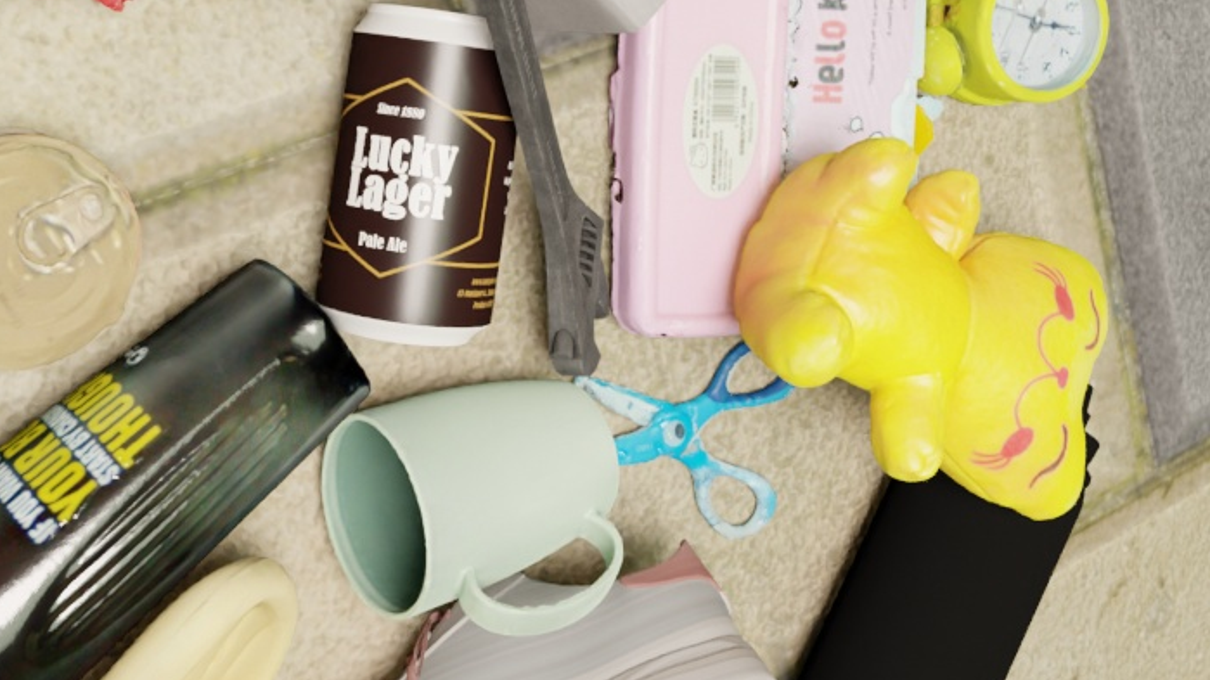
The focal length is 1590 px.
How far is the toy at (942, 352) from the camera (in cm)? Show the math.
Opposite edges: (747, 232), (1084, 482)
True span ≈ 18.3 cm
Apparent span = √((1084 − 747)² + (482 − 232)²) = 420 px
Distance = focal length × true span ÷ apparent span = 1590 × 18.3 ÷ 420 = 69.3 cm
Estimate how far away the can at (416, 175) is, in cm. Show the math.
Opposite edges: (446, 11), (396, 343)
True span ≈ 13.4 cm
Apparent span = √((446 − 396)² + (343 − 11)²) = 336 px
Distance = focal length × true span ÷ apparent span = 1590 × 13.4 ÷ 336 = 63.4 cm
